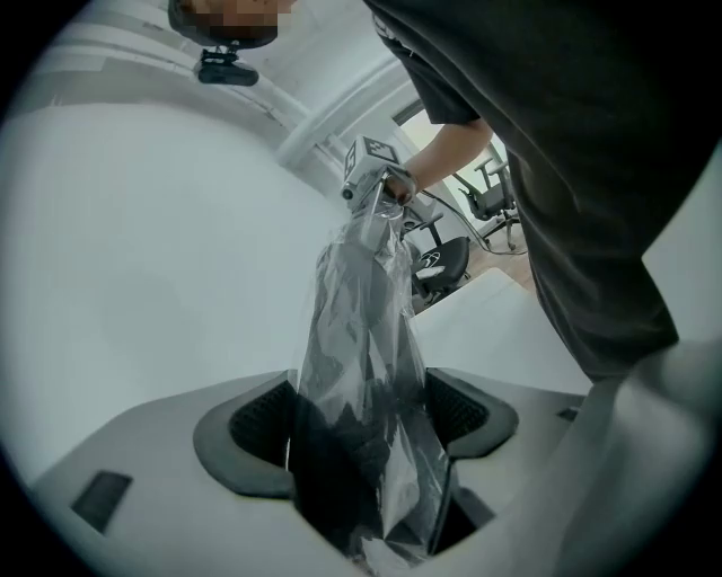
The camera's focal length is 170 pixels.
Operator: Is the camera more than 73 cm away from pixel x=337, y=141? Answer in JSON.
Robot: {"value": true}
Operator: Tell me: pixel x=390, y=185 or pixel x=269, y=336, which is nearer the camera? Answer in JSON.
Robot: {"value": "pixel x=390, y=185"}
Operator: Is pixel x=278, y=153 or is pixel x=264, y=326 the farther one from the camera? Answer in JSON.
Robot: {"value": "pixel x=278, y=153"}
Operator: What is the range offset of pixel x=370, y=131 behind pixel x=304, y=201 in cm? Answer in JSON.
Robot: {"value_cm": 27}
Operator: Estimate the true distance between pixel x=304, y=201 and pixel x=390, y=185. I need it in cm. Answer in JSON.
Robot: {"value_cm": 135}
